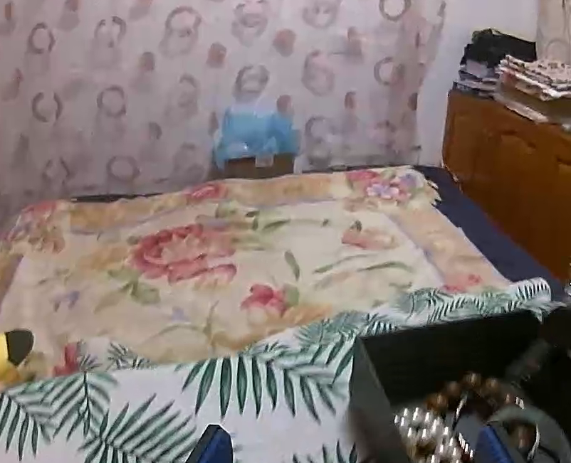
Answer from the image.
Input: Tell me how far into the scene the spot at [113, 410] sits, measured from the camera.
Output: 26.8 centimeters
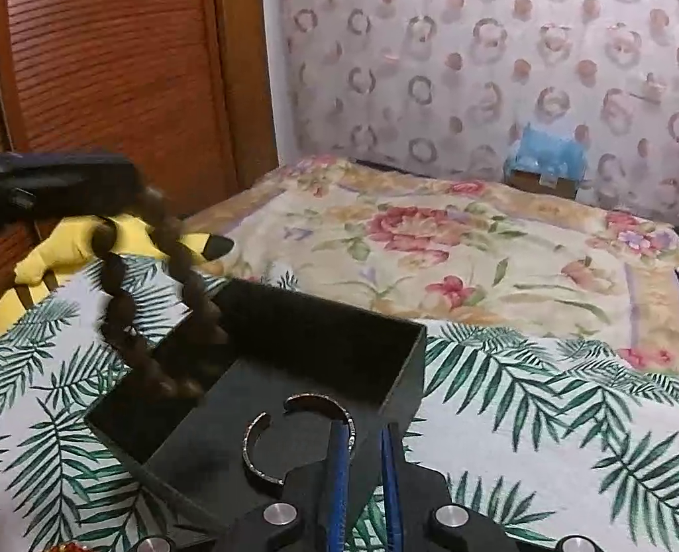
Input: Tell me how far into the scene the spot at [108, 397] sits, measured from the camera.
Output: 17.7 centimeters
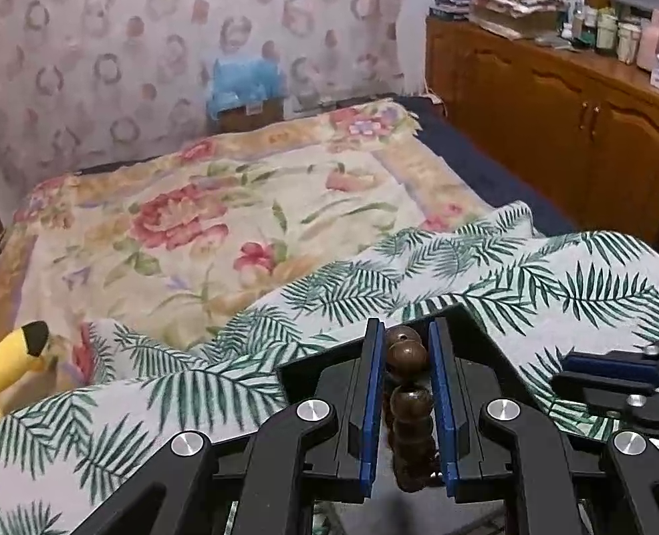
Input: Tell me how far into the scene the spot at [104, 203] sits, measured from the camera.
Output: 108.8 centimeters
